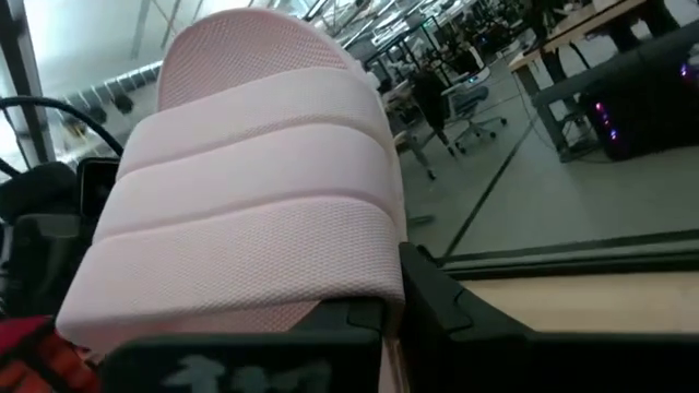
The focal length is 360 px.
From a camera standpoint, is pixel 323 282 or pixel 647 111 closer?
pixel 323 282

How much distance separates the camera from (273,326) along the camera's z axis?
7.7 cm

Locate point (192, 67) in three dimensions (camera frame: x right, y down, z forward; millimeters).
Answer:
(-54, -45, 119)

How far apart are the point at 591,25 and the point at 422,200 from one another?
1992mm

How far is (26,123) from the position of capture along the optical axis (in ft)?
7.421

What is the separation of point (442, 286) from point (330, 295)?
0.078 feet

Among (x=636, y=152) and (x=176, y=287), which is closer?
(x=176, y=287)

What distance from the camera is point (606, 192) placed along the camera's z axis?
2.027m

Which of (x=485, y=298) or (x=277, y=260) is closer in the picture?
(x=277, y=260)

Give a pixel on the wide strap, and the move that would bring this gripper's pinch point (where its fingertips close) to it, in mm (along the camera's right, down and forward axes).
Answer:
(251, 187), offset (-37, -21, -17)

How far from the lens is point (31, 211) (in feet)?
0.904

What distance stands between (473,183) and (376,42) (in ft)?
9.536

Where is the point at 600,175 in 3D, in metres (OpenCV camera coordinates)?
(1.574, -0.148, 2.200)

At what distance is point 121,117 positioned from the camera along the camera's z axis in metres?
4.005

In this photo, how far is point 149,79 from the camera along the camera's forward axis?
3841 mm

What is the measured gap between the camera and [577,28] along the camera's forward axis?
213.7 centimetres

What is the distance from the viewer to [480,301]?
68mm

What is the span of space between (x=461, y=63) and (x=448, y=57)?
202 mm
